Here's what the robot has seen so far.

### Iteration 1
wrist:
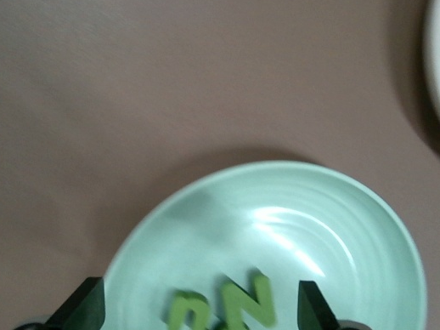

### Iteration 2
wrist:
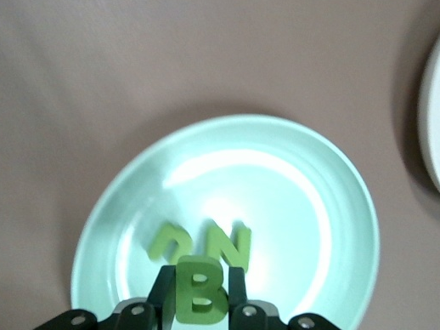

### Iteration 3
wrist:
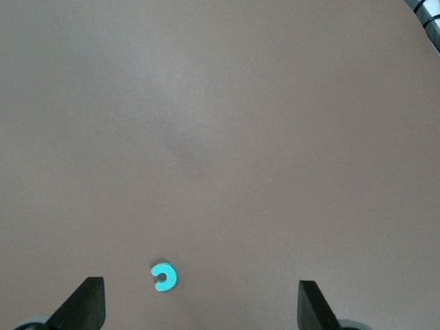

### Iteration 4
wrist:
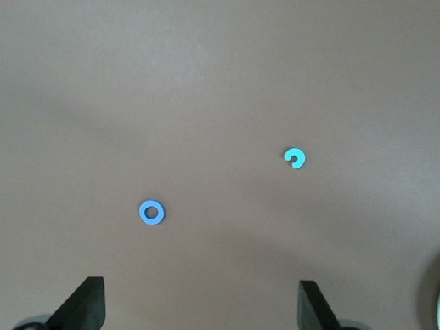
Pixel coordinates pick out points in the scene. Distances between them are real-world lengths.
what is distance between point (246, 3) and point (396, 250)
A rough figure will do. 361 millimeters.
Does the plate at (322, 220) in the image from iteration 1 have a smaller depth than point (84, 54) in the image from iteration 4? Yes.
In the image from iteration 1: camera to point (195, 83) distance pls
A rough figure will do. 189 millimeters.
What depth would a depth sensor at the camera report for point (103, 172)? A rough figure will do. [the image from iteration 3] 320 millimeters.
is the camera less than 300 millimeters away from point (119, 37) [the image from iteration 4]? No.
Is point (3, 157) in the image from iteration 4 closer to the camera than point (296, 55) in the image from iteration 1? No.
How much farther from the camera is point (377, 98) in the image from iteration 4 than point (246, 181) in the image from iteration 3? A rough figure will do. 72 millimeters.
